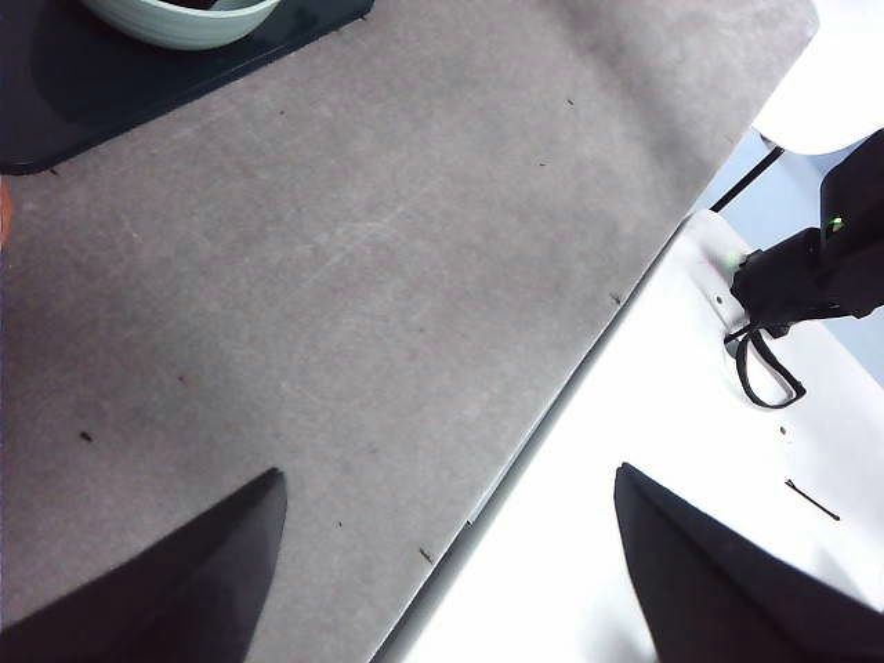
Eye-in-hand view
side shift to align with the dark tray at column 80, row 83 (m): 0.177 to the left
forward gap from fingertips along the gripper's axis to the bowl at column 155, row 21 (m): 0.204
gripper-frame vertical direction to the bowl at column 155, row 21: up
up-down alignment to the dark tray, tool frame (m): 0.077 up
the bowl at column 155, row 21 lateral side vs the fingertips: left
